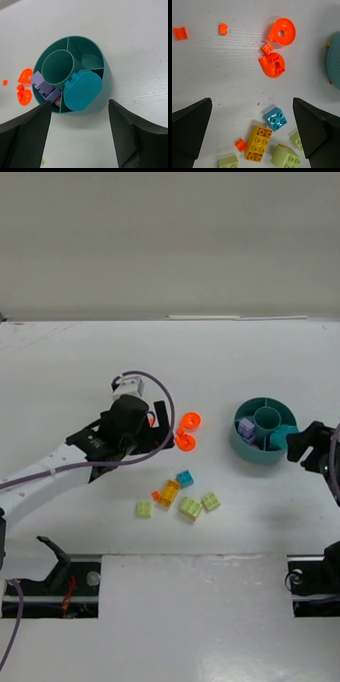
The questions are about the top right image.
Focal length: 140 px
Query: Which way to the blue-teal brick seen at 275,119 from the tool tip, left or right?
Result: right
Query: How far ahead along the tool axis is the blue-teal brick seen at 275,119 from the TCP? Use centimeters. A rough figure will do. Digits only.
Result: 3
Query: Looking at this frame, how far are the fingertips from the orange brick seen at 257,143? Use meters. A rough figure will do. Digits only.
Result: 0.12
